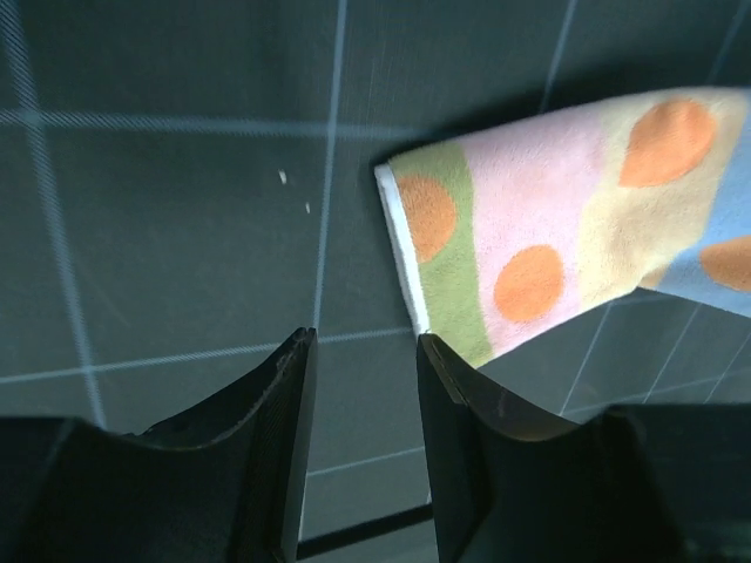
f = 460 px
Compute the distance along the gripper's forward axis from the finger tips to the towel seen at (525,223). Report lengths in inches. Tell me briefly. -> 3.2 in in the pointing direction.
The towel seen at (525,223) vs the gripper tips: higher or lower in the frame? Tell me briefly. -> The towel seen at (525,223) is higher in the frame.
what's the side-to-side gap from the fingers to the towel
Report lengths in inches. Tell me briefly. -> Should be 2.9 in right.
